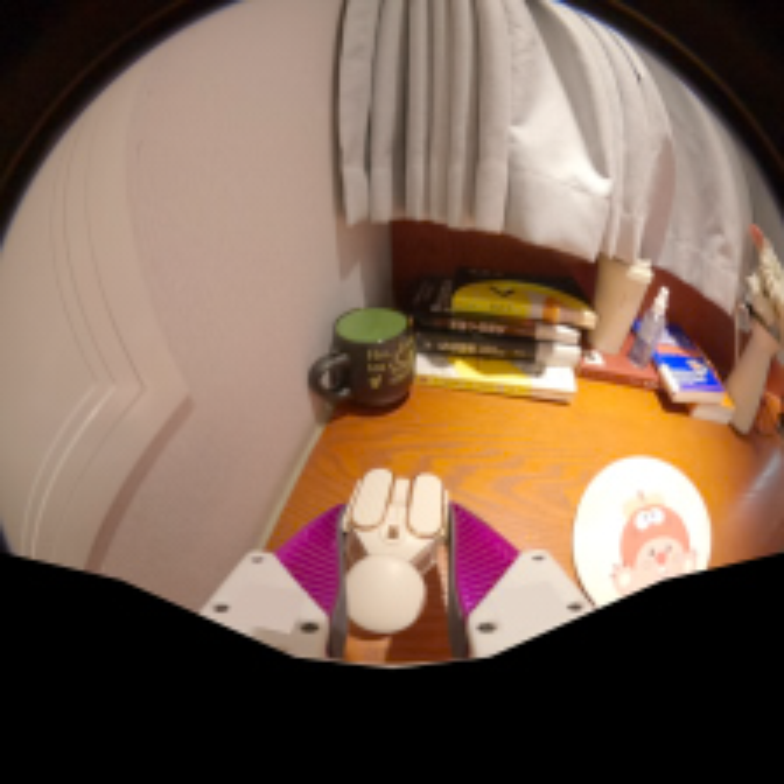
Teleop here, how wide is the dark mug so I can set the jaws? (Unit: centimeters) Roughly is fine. 9
